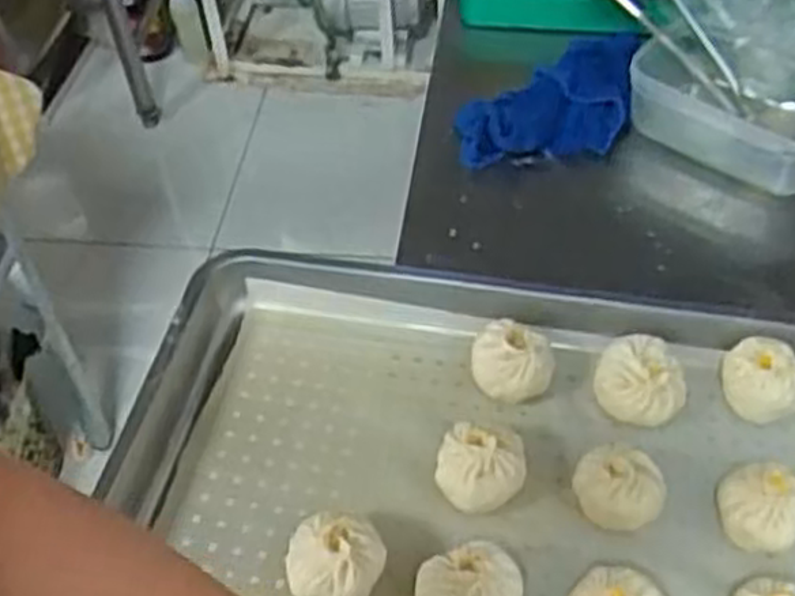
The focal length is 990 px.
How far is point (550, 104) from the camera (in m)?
0.918
